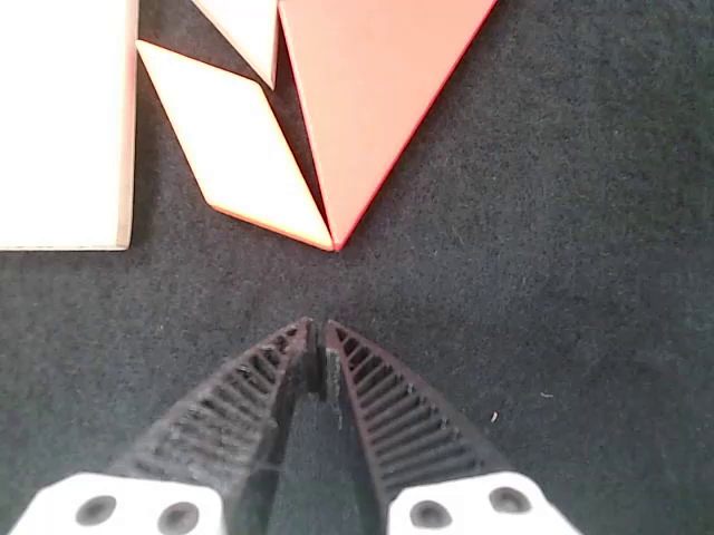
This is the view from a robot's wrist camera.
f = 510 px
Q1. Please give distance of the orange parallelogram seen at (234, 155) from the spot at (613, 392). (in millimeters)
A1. 124 millimeters.

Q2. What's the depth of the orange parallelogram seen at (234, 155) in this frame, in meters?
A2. 0.127 meters.

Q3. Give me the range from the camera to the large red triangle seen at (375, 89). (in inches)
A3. 5.2 inches.

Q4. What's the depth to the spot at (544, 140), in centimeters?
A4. 14.7 centimeters.

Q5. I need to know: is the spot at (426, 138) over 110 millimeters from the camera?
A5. Yes.

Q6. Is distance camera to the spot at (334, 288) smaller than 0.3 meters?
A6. Yes.

